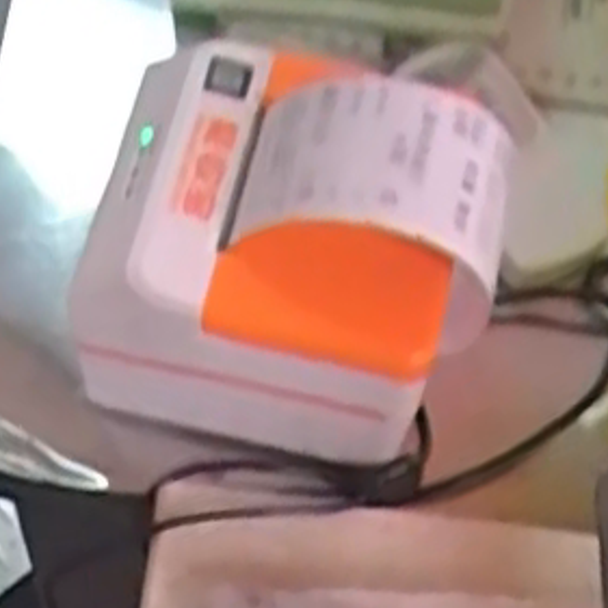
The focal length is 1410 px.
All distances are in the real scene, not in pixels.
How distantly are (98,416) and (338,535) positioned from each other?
0.327ft

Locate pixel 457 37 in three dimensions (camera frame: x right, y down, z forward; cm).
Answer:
(6.2, -10.8, 59.6)

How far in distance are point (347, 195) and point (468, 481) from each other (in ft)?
0.423

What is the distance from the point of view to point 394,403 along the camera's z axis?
0.461 metres

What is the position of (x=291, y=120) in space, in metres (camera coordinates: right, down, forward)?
(-0.004, -0.058, 0.457)

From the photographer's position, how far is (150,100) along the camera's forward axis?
1.579 feet

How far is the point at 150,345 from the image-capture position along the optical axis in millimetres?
467

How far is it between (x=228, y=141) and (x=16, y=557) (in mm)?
883

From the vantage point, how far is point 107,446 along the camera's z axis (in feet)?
1.688

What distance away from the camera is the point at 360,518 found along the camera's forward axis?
485 millimetres

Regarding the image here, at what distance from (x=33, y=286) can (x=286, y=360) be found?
6.13 inches

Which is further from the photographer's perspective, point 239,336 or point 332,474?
point 332,474

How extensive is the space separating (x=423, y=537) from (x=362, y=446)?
0.133 ft

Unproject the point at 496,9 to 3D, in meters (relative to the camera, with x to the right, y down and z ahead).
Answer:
(0.075, -0.115, 0.572)

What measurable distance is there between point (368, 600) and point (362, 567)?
0.102 feet

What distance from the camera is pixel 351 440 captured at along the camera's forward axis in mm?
485

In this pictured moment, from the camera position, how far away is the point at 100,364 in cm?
48.9

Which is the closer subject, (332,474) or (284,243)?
(284,243)

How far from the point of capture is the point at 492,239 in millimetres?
453

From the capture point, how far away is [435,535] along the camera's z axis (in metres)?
0.496
